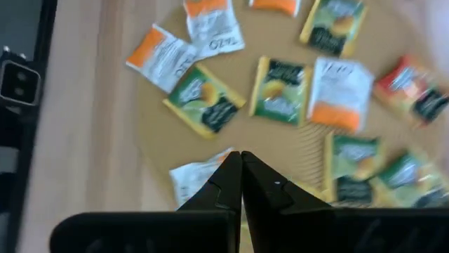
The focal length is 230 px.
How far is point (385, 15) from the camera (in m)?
0.288
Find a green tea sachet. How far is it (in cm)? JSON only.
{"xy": [283, 78], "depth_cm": 27.4}
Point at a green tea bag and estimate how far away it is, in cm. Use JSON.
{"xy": [354, 155], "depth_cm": 25.6}
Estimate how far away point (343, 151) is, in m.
0.257
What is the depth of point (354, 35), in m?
0.281
